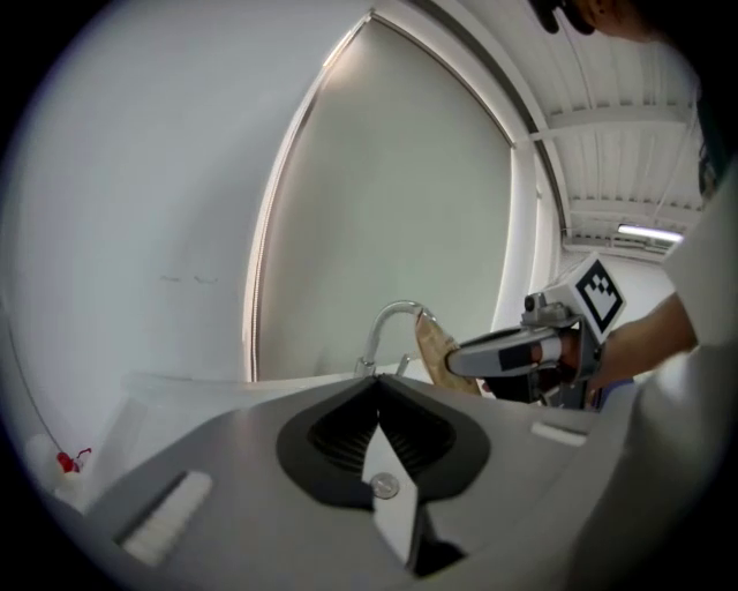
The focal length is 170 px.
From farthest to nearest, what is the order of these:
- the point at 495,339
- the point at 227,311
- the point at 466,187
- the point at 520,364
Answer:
the point at 466,187, the point at 227,311, the point at 495,339, the point at 520,364

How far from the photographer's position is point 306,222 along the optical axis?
43.0cm

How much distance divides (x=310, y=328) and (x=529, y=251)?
5.123 feet

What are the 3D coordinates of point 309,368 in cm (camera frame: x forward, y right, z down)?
(50.1, -19.0, 23.1)

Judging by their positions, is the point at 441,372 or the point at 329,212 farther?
the point at 329,212

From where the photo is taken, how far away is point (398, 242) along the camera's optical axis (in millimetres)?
593

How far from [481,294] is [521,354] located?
41.22 inches

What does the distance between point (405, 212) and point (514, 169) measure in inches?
57.80

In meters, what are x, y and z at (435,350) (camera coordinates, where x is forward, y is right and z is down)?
(0.159, 0.063, 0.054)

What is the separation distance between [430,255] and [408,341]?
36.5 centimetres

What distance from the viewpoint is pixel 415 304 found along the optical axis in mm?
293

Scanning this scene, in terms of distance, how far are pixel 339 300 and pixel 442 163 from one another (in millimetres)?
751

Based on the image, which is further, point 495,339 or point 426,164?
point 426,164

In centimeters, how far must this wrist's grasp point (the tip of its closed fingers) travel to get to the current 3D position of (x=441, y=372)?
8.0

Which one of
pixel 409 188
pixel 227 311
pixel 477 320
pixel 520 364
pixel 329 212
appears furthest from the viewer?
pixel 477 320

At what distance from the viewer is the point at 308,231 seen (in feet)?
1.435

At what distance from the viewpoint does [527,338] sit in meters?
0.116

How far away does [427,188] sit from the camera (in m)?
0.620

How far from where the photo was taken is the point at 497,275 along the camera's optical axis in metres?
1.089

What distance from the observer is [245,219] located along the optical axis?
24.4cm

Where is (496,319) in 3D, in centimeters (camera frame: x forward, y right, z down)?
(119.8, 99.2, 19.4)

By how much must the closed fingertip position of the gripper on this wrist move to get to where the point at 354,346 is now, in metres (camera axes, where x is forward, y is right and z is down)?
(0.463, -0.063, 0.123)

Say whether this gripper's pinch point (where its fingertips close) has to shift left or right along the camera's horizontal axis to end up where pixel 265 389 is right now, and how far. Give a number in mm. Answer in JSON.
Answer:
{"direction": "left", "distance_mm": 212}

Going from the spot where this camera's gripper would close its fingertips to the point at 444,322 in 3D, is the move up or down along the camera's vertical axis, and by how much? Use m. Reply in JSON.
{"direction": "down", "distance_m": 0.085}

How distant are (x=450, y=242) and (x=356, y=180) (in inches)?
19.64

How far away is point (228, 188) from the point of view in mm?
217

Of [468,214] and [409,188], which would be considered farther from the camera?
[468,214]
